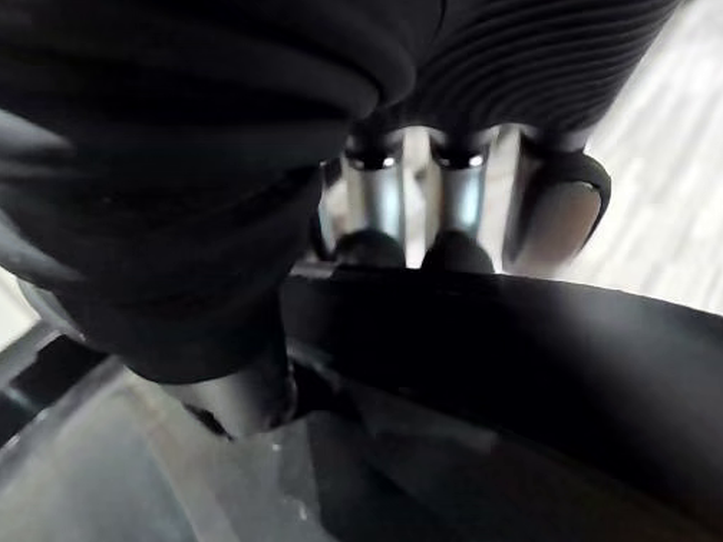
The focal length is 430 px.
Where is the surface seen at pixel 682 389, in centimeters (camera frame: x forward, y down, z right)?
(6.6, 1.9, 5.2)

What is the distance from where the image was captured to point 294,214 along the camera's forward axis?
0.228 feet

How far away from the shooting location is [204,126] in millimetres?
52

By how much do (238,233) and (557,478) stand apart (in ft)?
0.27

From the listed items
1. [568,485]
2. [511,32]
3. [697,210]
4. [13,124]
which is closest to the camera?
[13,124]

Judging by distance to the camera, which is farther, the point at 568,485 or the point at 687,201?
the point at 687,201

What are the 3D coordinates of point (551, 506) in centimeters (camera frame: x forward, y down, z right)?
(8.6, 4.9, 3.9)

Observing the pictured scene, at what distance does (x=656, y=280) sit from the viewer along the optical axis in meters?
0.70

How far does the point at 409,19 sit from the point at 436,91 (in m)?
0.03

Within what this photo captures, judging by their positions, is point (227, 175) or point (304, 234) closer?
point (227, 175)

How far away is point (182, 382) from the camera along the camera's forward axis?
78 mm

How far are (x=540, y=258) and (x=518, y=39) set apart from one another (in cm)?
6.3

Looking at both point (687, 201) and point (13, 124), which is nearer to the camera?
point (13, 124)

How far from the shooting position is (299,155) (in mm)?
62

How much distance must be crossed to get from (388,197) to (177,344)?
0.251ft

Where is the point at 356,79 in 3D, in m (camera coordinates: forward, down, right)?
(0.062, -0.027, -0.001)

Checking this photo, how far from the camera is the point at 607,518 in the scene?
0.08 metres

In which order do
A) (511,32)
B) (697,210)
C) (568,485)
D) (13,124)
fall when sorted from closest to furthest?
1. (13,124)
2. (511,32)
3. (568,485)
4. (697,210)

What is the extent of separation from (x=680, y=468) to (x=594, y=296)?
0.107ft

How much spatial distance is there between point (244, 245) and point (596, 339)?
62 mm

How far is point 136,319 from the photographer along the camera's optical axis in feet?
0.22

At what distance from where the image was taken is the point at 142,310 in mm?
67

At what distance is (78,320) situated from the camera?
6.8 centimetres
